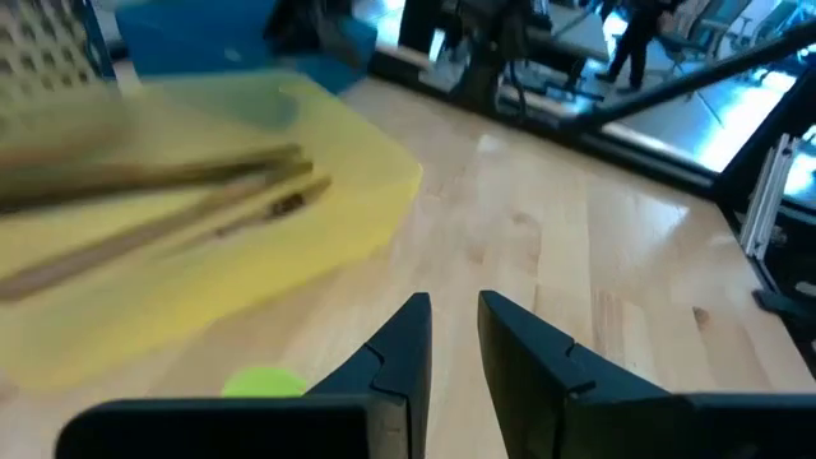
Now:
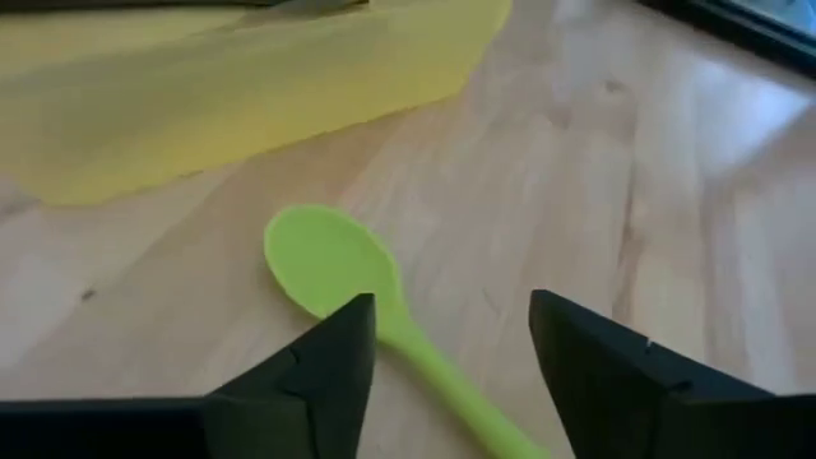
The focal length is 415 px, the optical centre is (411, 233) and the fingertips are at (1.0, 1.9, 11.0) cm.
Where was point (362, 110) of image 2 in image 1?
[304, 271]
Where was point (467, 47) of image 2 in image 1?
[389, 212]
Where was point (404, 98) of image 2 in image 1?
[338, 258]
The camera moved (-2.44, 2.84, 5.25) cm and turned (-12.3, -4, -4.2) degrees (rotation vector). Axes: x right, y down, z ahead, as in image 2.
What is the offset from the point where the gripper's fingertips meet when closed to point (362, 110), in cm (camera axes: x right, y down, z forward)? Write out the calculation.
Same point in image 1: (304, 271)
Lens distortion: small
Corrected for the turn = (304, 271) rotated by (12.3, 4, 4.2) degrees = (335, 175)
Parallax in y = 175 − 110 = 65 px
Pixels from centre = 175 − 233 = -58 px
Depth = (focal length × move down − pixels from centre × move ahead) ÷ parallax = (415 × 2.84 − (-58) × 5.25) ÷ 65 = (1178.6 − (-304.5)) ÷ 65 = 1483.1 ÷ 65 = 22.8 cm
Right of the camera = (x − centre x) × depth ÷ focal length = (362 − 411) × 22.8 ÷ 415 = -2.7 cm
Down from the camera = (y − centre y) × depth ÷ focal length = (110 − 233) × 22.8 ÷ 415 = -6.8 cm
From the fingertips = (right, down, depth) − fingertips = (-2.7, -6.8, 22.8) − (1.0, 1.9, 11.0) = (-3.7, -8.7, 11.8) cm
Between the fingers? no
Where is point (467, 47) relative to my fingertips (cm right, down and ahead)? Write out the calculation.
Same point in image 1: (389, 212)
Lens distortion: small
Corrected for the turn = (389, 212) rotated by (12.3, 4, 4.2) degrees = (423, 120)
Parallax in y = 120 − 47 = 73 px
Pixels from centre = 120 − 233 = -113 px
Depth = (focal length × move down − pixels from centre × move ahead) ÷ parallax = (415 × 2.84 − (-113) × 5.25) ÷ 73 = (1178.6 − (-593.25)) ÷ 73 = 1771.85 ÷ 73 = 24.3 cm
Right of the camera = (x − centre x) × depth ÷ focal length = (467 − 411) × 24.3 ÷ 415 = 3.3 cm
Down from the camera = (y − centre y) × depth ÷ focal length = (47 − 233) × 24.3 ÷ 415 = -10.9 cm
From the fingertips = (right, down, depth) − fingertips = (3.3, -10.9, 24.3) − (1.0, 1.9, 11.0) = (2.3, -12.8, 13.3) cm
Between the fingers? no
